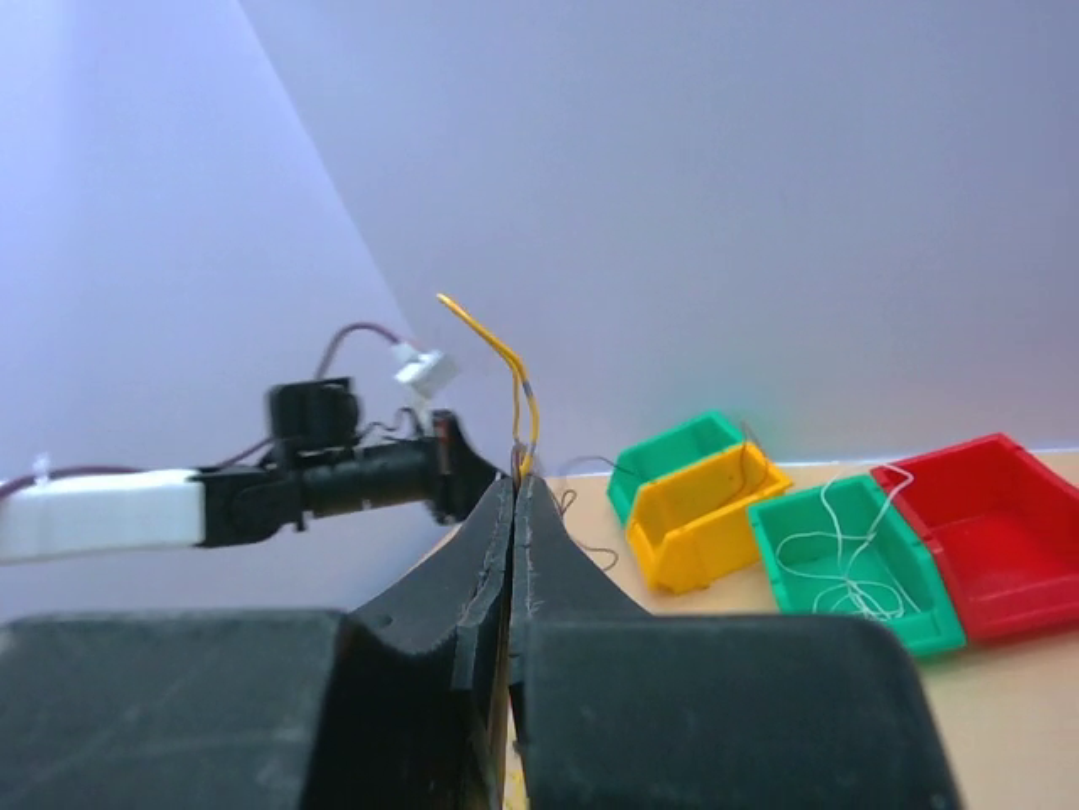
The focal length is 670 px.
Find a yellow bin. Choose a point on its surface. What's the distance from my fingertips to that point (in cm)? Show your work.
Where the fingertips would meet: at (519, 496), depth ≈ 14.9 cm
Yellow bin: at (687, 530), depth ≈ 66.8 cm
Forward = object depth − fingertip depth = 66.8 − 14.9 = 51.9 cm
Right of the fingertips ≈ 15.0 cm
Down from the fingertips ≈ 10.2 cm
Distance = √(forward² + right² + down²) = √(51.9² + 15.0² + 10.2²) = 55.0 cm
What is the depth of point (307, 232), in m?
1.011
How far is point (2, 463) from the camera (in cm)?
70.9
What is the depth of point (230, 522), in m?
0.505
